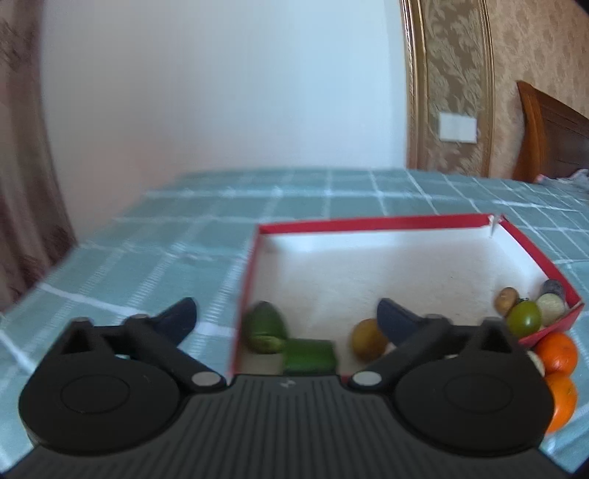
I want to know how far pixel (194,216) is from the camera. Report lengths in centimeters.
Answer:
42.1 centimeters.
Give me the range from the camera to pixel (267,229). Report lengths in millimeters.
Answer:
298 millimeters.
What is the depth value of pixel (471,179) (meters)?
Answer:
0.534 meters.
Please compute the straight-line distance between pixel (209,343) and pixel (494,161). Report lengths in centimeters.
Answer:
118.6 centimeters.
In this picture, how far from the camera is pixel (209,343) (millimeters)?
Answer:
200 millimeters.
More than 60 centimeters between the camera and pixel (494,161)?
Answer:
Yes.
